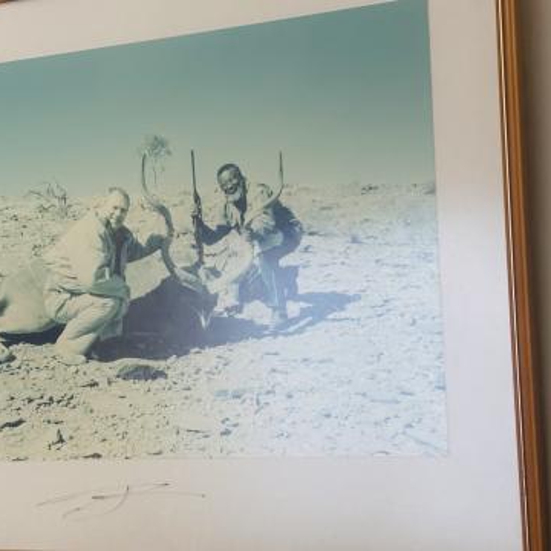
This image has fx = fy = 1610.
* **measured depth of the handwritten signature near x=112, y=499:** 41.5 inches
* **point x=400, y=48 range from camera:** 39.5 inches
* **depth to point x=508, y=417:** 38.0 inches
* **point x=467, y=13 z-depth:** 38.9 inches
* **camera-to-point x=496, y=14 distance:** 38.6 inches
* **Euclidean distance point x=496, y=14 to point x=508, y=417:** 9.6 inches
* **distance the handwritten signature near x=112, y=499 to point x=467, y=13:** 15.1 inches
